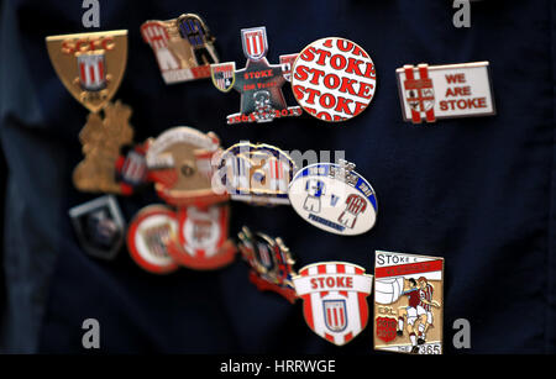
Not the pixel distance, the real one: how far is the circular red badge seen at column 334, row 79 from the badge with red stripes seen at column 408, row 303? (in inches) Roughly is fine.
The segment joining the circular red badge seen at column 334, row 79 and the badge with red stripes seen at column 408, row 303 has a length of 3 inches.
Estimate the camera's range to the gold crest badge seen at column 90, row 64. (in inches) Roughly is fine.
From where the picture was taken, the gold crest badge seen at column 90, row 64 is about 10 inches away.
Need depth of the circular red badge seen at column 334, row 79 from the camera. (in inches) Roughly is fine.
The circular red badge seen at column 334, row 79 is at a depth of 9 inches.
